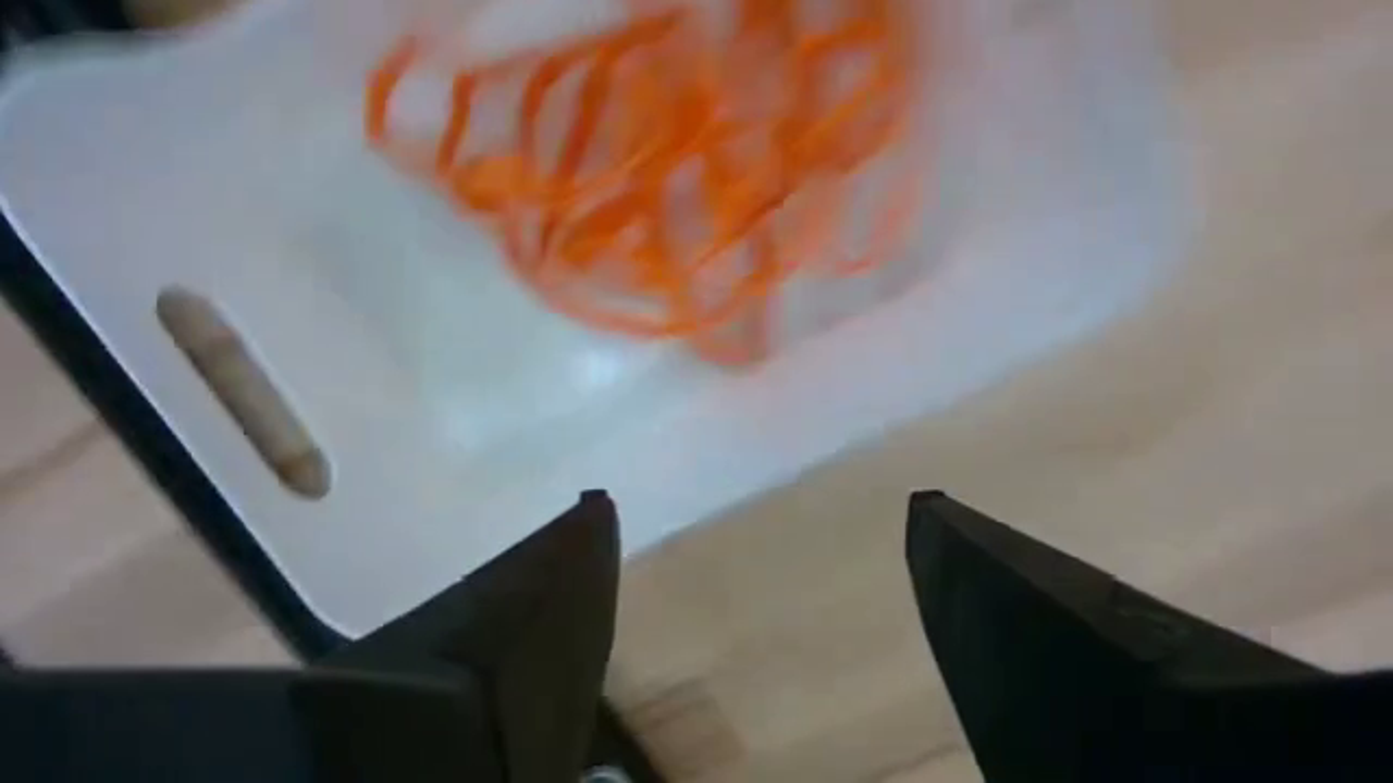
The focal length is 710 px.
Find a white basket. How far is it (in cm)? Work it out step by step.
Pixel: (327, 259)
Edge pixels: (69, 370), (1185, 157)
Apparent size = √((1185 - 69)² + (370 - 157)²) = 1136 px
True size ≈ 34.6 cm
Distance from the camera = focal length · true size / apparent size = 710 · 34.6 / 1136 = 21.6 cm
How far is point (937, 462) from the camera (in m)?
0.222
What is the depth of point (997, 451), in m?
0.220
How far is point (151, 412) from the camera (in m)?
0.231
